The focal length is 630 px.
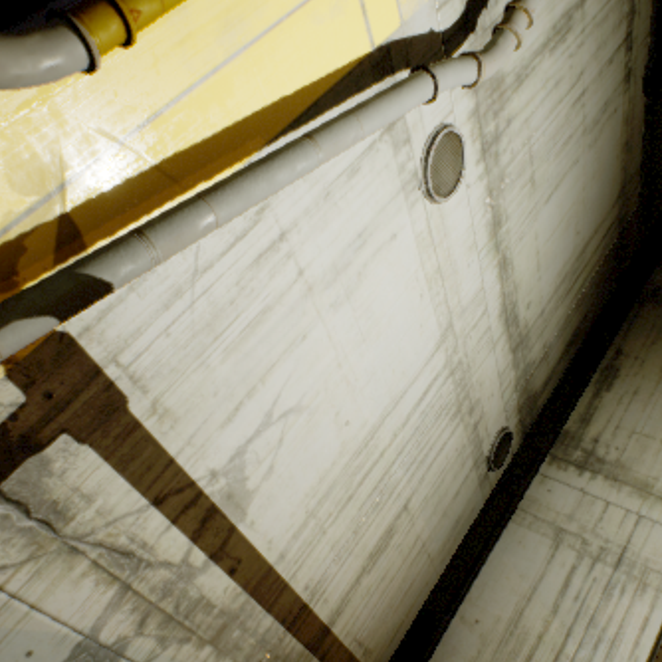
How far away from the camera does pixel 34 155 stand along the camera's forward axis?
3.86 meters

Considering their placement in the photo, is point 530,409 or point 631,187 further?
point 631,187

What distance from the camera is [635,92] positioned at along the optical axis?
11109 millimetres

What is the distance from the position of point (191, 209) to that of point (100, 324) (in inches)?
39.9

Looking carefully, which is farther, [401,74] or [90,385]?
[401,74]

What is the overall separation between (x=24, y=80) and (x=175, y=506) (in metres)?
3.34

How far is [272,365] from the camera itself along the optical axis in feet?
19.1

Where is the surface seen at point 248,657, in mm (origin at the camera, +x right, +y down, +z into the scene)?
(-876, 3551, 6721)

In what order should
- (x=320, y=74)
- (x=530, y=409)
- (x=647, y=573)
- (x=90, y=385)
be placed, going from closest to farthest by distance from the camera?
(x=90, y=385), (x=320, y=74), (x=647, y=573), (x=530, y=409)

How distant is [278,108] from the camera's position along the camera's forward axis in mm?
5104

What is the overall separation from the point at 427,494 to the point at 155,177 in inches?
248

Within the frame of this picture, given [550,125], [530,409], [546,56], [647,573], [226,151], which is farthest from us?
[530,409]

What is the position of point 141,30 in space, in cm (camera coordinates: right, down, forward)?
(-102, -164, 379)

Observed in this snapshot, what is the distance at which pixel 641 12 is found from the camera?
10.3 m

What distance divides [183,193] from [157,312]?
0.86 meters

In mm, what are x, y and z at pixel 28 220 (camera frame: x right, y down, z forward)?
(-1717, -612, 3918)

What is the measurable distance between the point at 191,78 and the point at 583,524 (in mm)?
9407

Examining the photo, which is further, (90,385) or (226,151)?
(226,151)

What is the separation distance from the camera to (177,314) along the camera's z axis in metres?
4.87

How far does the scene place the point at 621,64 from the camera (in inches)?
403

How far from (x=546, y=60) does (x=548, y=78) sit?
25 centimetres

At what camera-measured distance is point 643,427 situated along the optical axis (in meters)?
11.3

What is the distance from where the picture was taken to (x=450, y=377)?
8.62 metres
